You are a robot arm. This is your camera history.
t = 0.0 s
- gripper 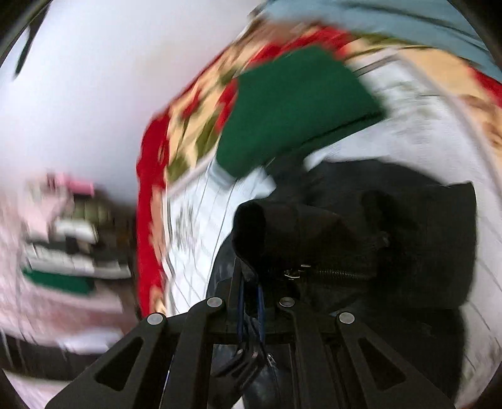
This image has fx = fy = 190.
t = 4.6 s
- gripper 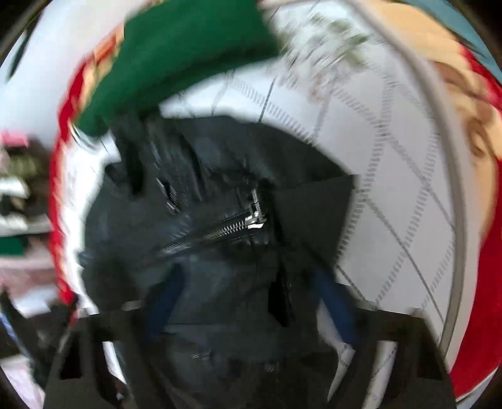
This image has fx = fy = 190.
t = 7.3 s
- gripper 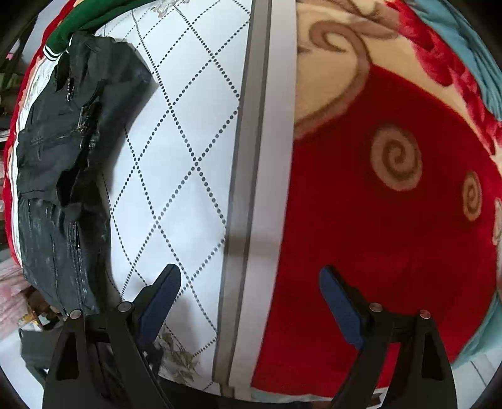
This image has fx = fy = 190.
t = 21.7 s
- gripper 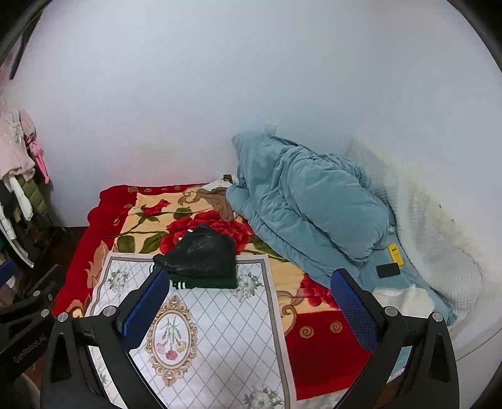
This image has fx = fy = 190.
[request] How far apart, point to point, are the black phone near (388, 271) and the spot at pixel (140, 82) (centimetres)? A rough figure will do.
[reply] Just about 187 cm.
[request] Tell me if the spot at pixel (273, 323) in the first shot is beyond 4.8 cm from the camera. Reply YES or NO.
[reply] YES
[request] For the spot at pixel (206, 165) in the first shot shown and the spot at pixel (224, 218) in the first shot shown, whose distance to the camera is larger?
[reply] The spot at pixel (206, 165) in the first shot shown is more distant.
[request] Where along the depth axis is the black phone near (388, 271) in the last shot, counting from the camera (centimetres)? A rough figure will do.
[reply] I'd estimate 82 cm.
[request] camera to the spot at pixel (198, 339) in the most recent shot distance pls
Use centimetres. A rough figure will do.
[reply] About 61 cm from the camera.
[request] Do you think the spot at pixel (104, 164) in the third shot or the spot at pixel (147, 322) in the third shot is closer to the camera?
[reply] Closer: the spot at pixel (147, 322) in the third shot
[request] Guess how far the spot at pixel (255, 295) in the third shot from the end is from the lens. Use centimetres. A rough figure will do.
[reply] I'd estimate 13 cm.
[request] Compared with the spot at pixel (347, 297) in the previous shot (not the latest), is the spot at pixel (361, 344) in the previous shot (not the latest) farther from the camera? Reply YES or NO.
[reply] NO
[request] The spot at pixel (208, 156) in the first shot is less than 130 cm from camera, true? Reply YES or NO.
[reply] YES
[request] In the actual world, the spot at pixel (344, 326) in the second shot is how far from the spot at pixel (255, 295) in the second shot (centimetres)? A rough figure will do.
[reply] Roughly 8 cm in a straight line.
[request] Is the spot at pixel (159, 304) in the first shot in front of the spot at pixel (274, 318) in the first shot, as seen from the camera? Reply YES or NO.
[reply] NO
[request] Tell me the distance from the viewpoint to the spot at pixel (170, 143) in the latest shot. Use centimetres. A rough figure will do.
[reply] Approximately 122 cm.
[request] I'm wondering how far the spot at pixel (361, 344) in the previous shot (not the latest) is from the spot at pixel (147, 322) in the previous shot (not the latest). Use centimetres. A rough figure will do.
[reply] Somewhere around 8 cm.
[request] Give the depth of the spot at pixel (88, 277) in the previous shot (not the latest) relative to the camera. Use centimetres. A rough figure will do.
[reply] The depth is 14 cm.
